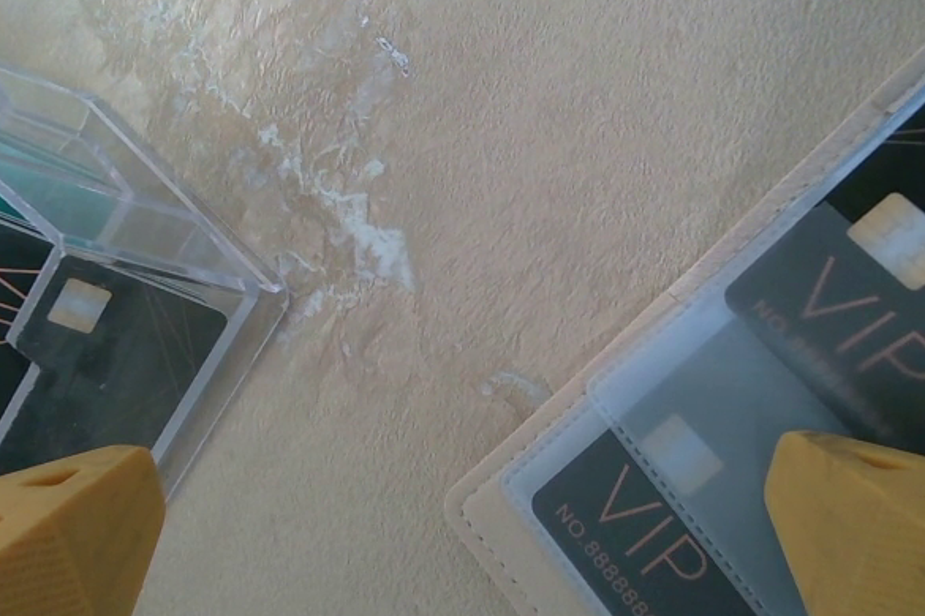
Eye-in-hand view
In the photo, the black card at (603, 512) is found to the right of the gripper.
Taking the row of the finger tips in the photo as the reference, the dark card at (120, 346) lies above it.
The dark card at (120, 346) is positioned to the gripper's left.
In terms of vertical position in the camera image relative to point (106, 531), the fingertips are further up.
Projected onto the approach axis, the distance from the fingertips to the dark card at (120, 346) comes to 3.7 centimeters.
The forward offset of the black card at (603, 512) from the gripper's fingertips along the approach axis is 0.6 centimeters.
